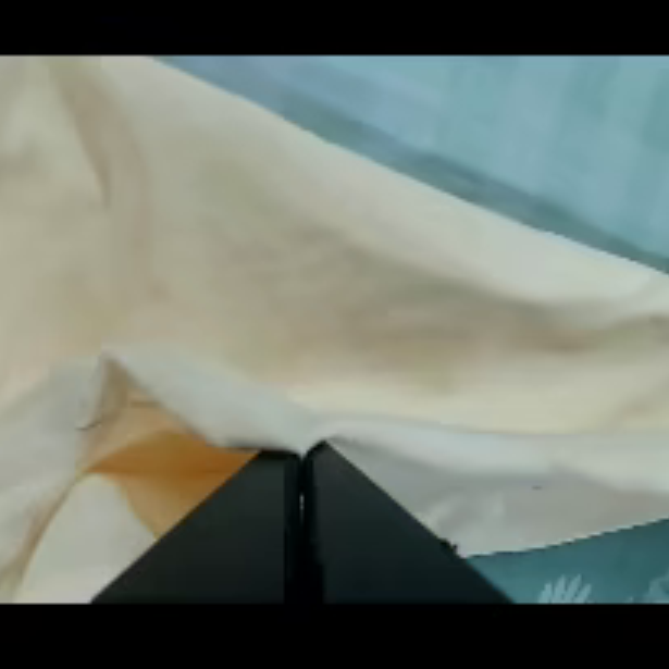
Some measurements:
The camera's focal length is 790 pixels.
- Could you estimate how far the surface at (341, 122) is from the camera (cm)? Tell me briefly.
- 28 cm.
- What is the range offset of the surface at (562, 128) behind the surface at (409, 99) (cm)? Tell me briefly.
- 7 cm behind.
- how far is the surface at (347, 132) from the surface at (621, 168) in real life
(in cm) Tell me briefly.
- Around 19 cm.
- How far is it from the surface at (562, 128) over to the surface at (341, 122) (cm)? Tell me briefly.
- Somewhere around 13 cm.
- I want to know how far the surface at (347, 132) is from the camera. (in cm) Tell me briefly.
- The depth is 28 cm.
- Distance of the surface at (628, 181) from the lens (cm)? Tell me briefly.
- 41 cm, roughly.
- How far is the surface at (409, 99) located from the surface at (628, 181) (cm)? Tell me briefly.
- About 17 cm, straight-line.
